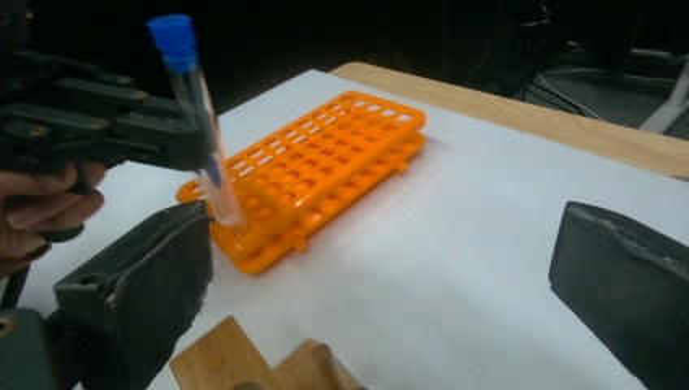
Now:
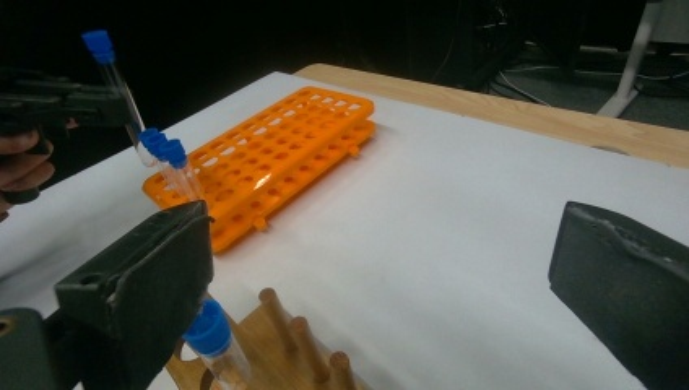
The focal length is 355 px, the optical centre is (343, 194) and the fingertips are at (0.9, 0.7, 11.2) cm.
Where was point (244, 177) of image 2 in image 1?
[285, 192]
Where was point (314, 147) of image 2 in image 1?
[362, 161]
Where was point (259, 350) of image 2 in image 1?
out of view
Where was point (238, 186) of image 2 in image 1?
[278, 201]
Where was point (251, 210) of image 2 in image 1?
[291, 229]
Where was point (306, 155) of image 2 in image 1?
[352, 170]
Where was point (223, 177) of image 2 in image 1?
[262, 191]
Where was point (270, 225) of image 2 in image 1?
[310, 246]
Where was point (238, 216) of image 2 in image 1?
[277, 236]
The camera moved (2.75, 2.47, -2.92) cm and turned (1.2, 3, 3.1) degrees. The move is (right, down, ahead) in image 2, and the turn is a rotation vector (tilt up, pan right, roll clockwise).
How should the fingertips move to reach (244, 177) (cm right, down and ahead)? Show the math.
Match in image 1: (285, 192)
Lens distortion: small
Without the rotation = (285, 192) rotated by (-1.2, -3, -3.1) degrees = (266, 203)
Shift in y = 203 - 177 = 26 px
Pixels from centre = 203 - 194 = 9 px
Depth = (focal length * move down - pixels from centre * move ahead) / shift = (355 * 2.47 - 9 * (-2.92)) / 26 = (876.85 - (-26.28)) / 26 = 903.13 / 26 = 34.7 cm
Right of the camera = (x - centre x) * depth / focal length = (244 - 343) * 34.7 / 355 = -9.7 cm
Down from the camera = (y - centre y) * depth / focal length = (177 - 194) * 34.7 / 355 = -1.7 cm
Offset = (right, down, depth) - fingertips = (-9.7, -1.7, 34.7) - (0.9, 0.7, 11.2) = (-10.6, -2.4, 23.5) cm
Between the fingers? no
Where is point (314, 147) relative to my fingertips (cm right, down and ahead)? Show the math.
Match in image 1: (362, 161)
Lens distortion: small
Without the rotation = (362, 161) rotated by (-1.2, -3, -3.1) degrees = (342, 168)
Shift in x = 342 - 314 = 28 px
Pixels from centre = 342 - 343 = -1 px
Depth = (focal length * move right - pixels from centre * move ahead) / shift = (355 * 2.75 - (-1) * (-2.92)) / 28 = (976.25 - 2.92) / 28 = 973.33 / 28 = 34.8 cm
Right of the camera = (x - centre x) * depth / focal length = (314 - 343) * 34.8 / 355 = -2.8 cm
Down from the camera = (y - centre y) * depth / focal length = (147 - 194) * 34.8 / 355 = -4.6 cm
Offset = (right, down, depth) - fingertips = (-2.8, -4.6, 34.8) - (0.9, 0.7, 11.2) = (-3.7, -5.3, 23.6) cm
Between the fingers? no
